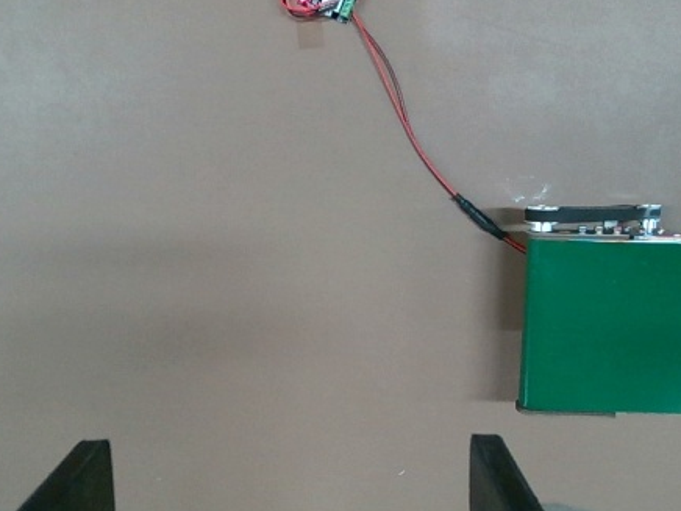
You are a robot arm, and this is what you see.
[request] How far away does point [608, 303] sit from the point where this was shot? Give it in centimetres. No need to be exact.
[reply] 51
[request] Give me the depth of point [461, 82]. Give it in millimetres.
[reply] 544
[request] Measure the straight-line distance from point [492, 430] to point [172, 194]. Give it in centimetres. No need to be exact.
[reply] 39
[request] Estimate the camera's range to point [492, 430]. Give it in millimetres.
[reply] 605
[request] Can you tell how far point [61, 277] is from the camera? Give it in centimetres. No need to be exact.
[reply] 60
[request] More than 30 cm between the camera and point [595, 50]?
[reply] Yep.
